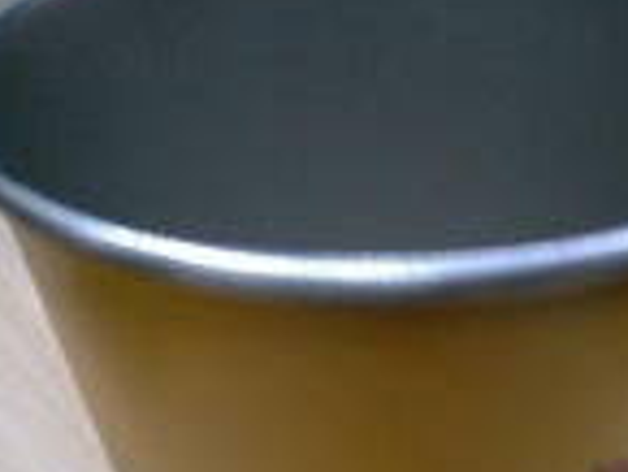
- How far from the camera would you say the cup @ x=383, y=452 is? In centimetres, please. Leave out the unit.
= 7.5
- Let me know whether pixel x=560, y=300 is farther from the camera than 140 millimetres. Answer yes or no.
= no
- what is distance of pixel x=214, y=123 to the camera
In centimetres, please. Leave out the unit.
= 13.1
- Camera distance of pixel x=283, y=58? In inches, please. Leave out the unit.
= 5.2
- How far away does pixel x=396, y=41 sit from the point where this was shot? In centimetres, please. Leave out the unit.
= 13.3
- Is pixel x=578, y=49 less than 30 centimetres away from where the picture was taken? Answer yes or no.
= yes
